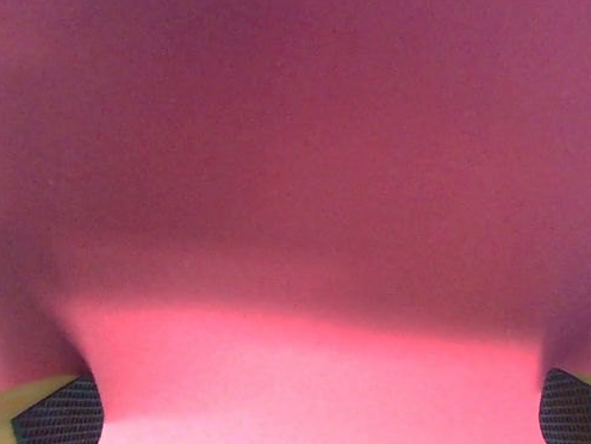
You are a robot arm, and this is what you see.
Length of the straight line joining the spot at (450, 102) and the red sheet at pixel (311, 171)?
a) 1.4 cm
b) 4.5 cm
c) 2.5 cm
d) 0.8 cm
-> c
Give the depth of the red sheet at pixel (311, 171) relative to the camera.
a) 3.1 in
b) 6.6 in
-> a
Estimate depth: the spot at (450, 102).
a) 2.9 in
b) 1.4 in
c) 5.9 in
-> a
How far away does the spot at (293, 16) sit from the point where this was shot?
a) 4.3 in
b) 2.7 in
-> b
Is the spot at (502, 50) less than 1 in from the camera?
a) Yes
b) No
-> b
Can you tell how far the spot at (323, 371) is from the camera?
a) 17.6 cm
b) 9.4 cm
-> b
